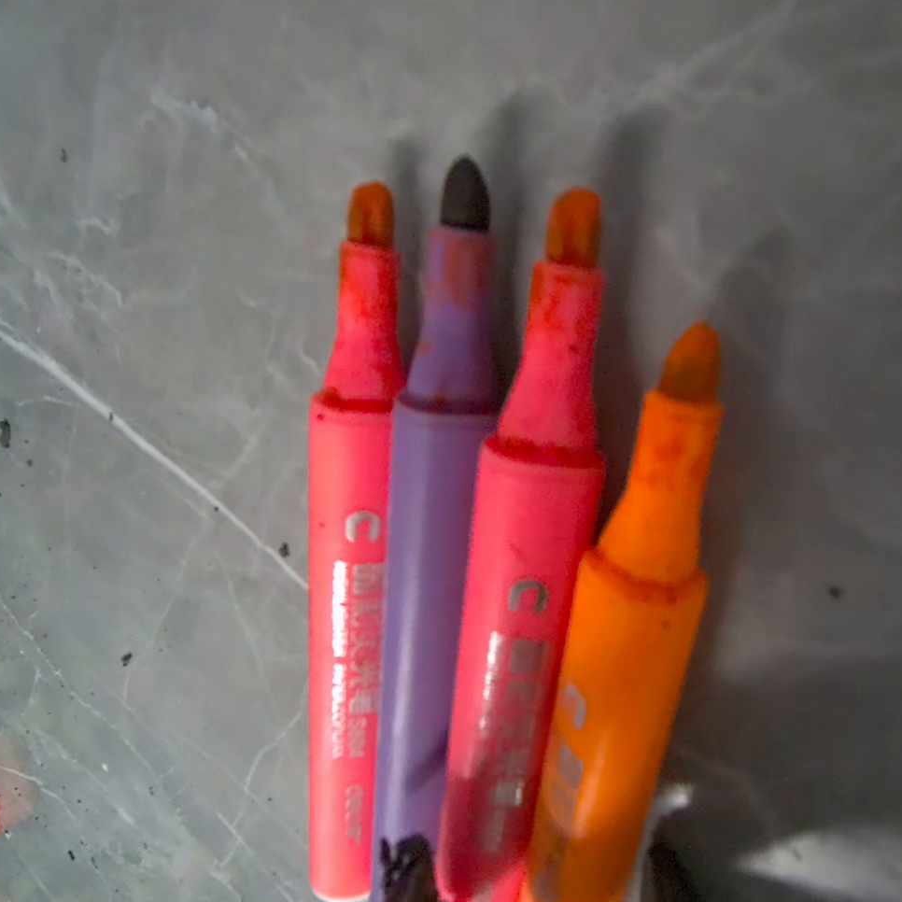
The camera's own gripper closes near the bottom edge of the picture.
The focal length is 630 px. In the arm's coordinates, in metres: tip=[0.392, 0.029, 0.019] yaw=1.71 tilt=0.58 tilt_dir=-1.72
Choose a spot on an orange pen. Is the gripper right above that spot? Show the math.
Orange pen: pixel (642, 584)
Spot straight below the gripper: (528, 887)
Error right in the image ≈ 0.016 m
Error up in the image ≈ 0.051 m
Image right, in the arm's axes = (cos(yaw), sin(yaw)) = (cos(1.71), sin(1.71)) = (-0.139, 0.990)
Image up, in the arm's axes = (-sin(yaw), cos(yaw)) = (-0.990, -0.139)
Move = error right × image right + error up × image up = 0.016 × (-0.139, 0.990) + 0.051 × (-0.990, -0.139) = (-0.053, 0.009) m
New position = tip + move = (0.392, 0.029) + (-0.053, 0.009) = (0.339, 0.038) m
Length of the move = √((-0.053)² + 0.009²) = 0.054 m
Lined up (within 0.02 m)? 0.054 ≥ 0.02, so no
